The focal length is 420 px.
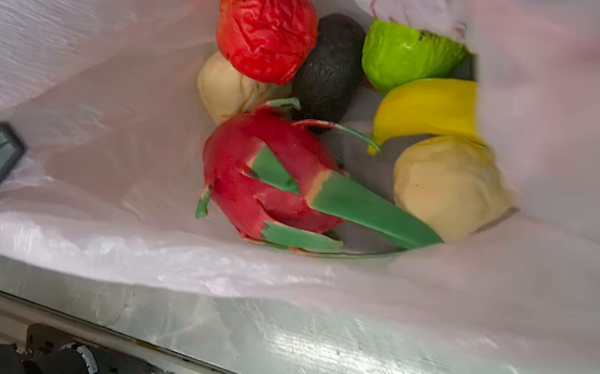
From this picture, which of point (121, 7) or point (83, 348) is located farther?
point (83, 348)

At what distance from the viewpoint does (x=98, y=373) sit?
459 millimetres

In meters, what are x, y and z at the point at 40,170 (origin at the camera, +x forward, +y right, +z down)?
(0.207, -0.129, -0.007)

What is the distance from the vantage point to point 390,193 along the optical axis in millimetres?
348

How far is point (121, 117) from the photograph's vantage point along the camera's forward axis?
0.25 m

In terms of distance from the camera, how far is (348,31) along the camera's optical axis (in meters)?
0.32

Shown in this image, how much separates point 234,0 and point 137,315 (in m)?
0.34

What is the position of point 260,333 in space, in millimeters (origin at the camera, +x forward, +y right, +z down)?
(389, -38, 131)

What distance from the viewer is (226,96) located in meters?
0.33

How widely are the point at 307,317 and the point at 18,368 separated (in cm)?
27.8

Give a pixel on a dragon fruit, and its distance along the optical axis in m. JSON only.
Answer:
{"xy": [267, 181], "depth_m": 0.289}

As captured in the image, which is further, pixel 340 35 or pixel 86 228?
pixel 340 35

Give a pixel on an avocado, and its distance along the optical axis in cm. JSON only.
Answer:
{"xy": [333, 64], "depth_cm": 31.8}

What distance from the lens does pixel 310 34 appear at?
286 millimetres

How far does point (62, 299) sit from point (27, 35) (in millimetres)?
408

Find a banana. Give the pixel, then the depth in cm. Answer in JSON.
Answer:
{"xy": [426, 105], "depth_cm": 28.4}

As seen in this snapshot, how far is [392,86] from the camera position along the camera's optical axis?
300mm

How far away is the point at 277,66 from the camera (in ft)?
0.92

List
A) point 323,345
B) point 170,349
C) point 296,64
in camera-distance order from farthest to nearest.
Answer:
1. point 170,349
2. point 323,345
3. point 296,64

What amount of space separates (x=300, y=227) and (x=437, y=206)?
0.309 feet
